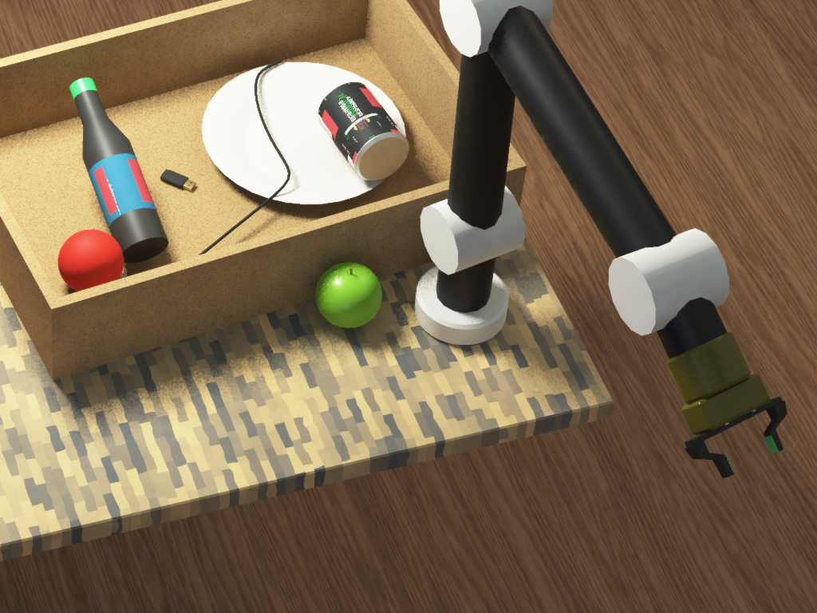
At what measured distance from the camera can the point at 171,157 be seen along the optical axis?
3.285 metres

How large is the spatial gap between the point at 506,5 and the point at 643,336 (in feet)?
4.438

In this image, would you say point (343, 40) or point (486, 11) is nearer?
point (486, 11)

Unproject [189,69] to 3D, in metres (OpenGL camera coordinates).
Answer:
(-0.275, 0.298, -3.352)

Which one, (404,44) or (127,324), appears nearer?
(127,324)

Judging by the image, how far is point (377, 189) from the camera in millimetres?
3278

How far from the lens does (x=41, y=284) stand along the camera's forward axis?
2.967m

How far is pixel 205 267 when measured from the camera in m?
3.017

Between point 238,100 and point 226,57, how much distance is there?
2.50 inches

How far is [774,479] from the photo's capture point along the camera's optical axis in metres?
3.892

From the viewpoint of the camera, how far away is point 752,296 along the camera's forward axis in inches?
162.83

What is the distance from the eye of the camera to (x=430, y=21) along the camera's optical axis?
4.503 m

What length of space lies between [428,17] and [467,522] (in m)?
1.072

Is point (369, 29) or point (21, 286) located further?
point (369, 29)

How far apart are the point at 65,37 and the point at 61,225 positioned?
1265 mm

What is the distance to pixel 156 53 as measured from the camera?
3.306 m

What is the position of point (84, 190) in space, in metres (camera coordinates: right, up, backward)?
(-0.392, 0.140, -3.234)

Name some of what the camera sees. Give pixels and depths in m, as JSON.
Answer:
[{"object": "bottle", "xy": [117, 179], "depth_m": 3.137}, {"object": "can", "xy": [363, 131], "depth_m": 3.213}]
